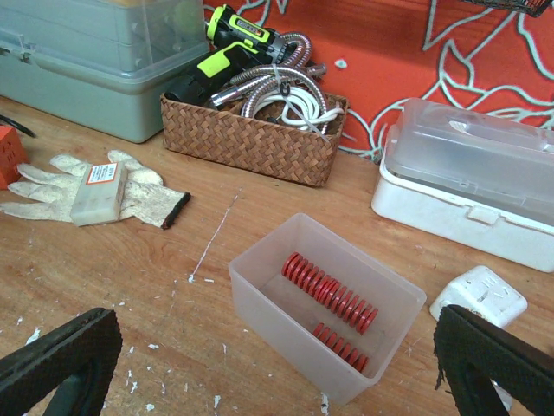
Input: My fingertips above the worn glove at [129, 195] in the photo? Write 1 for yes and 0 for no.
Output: 0
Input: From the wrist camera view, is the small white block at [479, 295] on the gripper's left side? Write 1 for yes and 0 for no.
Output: 0
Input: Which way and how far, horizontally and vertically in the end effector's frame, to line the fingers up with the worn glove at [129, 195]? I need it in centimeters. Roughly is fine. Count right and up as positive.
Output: [-19, -10]
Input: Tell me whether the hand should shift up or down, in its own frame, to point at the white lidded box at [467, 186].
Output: down
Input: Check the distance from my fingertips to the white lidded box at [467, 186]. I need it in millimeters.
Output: 394
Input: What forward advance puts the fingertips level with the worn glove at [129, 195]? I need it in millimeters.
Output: 307
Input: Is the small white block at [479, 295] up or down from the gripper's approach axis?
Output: down
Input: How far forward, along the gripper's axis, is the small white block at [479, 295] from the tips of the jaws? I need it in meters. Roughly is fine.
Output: 0.18
